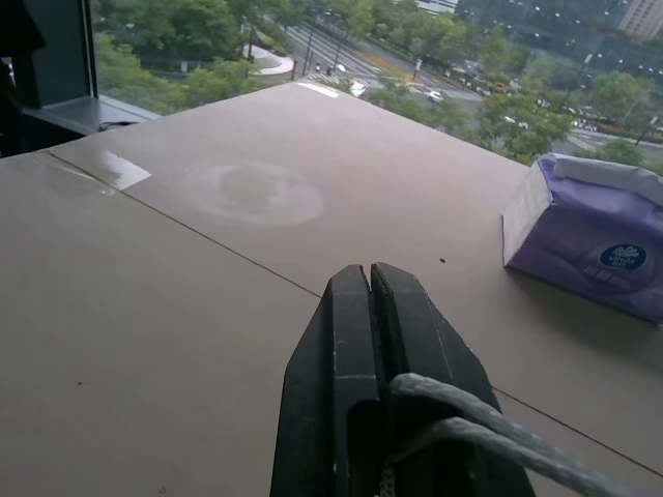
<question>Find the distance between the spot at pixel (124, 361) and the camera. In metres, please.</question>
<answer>0.205</answer>
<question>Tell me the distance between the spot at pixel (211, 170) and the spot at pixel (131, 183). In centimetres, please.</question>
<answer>7.7</answer>
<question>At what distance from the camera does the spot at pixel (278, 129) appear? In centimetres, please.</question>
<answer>51.9</answer>
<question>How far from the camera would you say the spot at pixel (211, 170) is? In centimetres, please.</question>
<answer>38.9</answer>
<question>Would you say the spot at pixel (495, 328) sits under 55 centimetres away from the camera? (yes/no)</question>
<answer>Yes</answer>
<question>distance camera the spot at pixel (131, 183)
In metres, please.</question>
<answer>0.335</answer>
